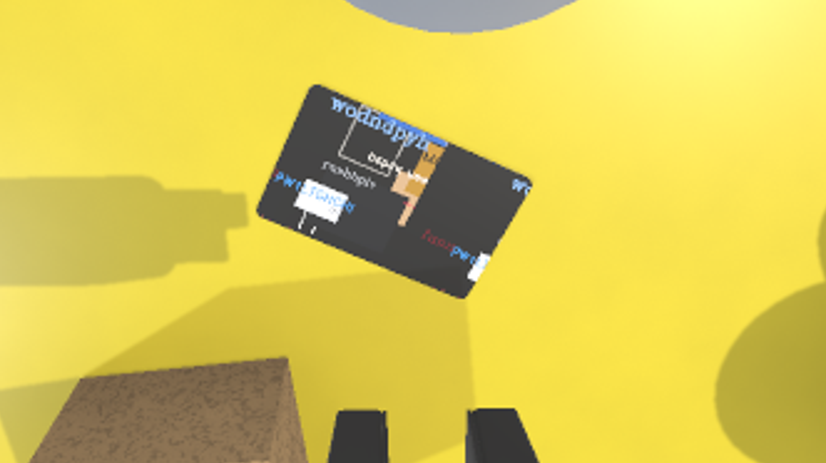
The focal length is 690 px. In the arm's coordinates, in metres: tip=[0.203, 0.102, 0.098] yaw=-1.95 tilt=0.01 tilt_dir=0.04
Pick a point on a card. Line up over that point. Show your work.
Card: at (391, 192)
Spot straight below the gripper: (399, 194)
Error right in the picture ≈ -0.002 m
Error up in the picture ≈ 0.000 m
Picture right, in the arm's axes = (cos(yaw), sin(yaw)) = (cos(-1.95), sin(-1.95)) = (-0.370, -0.929)
Picture up, in the arm's axes = (-sin(yaw), cos(yaw)) = (0.929, -0.370)
Move = error right × picture right + error up × picture up = -0.002 × (-0.370, -0.929) + 0.000 × (0.929, -0.370) = (0.001, 0.002) m
Goal = tip + move = (0.203, 0.102) + (0.001, 0.002) = (0.204, 0.104) m
Length of the move = √(0.001² + 0.002²) = 0.002 m
Lined up already (within 0.02 m)? 0.002 < 0.02, so yes
